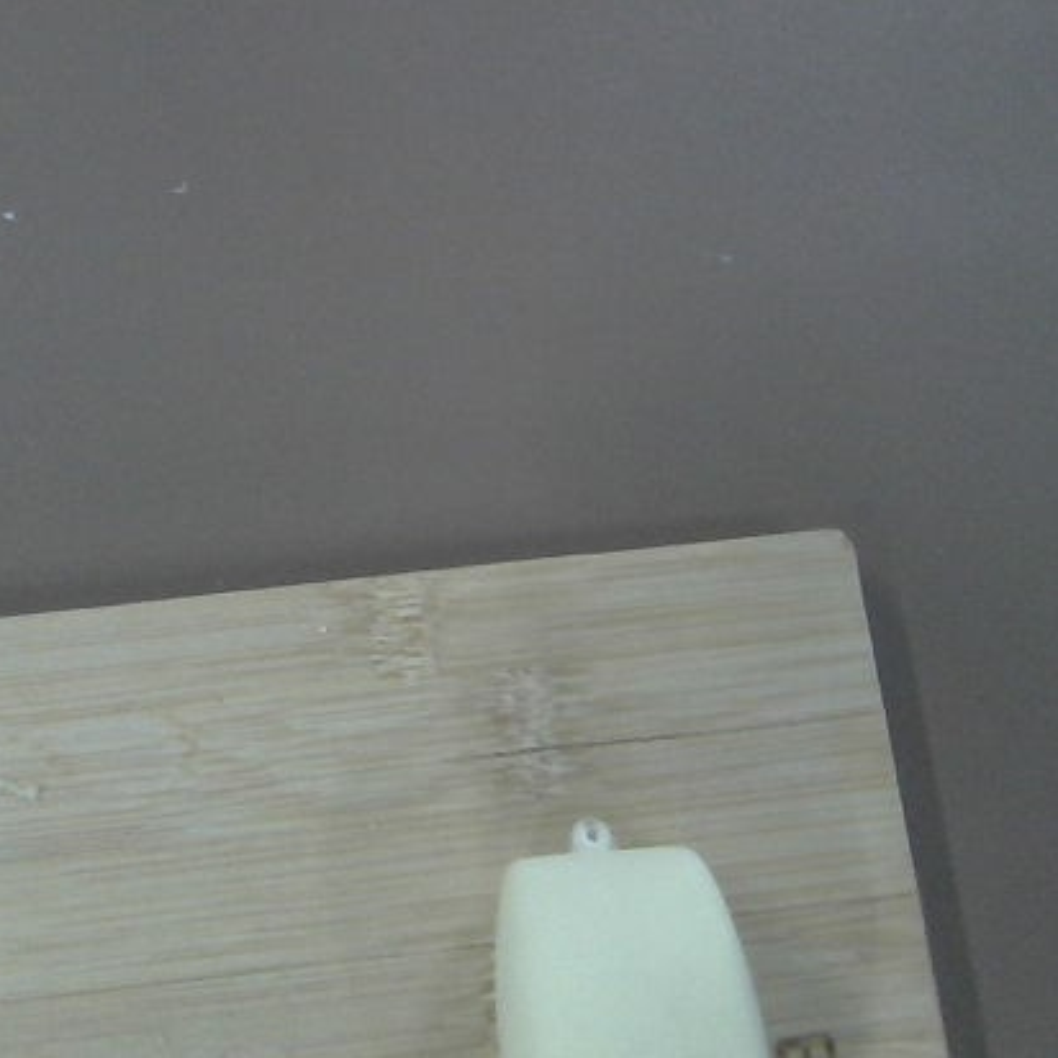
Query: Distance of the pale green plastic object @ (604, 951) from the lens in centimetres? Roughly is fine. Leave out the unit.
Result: 17
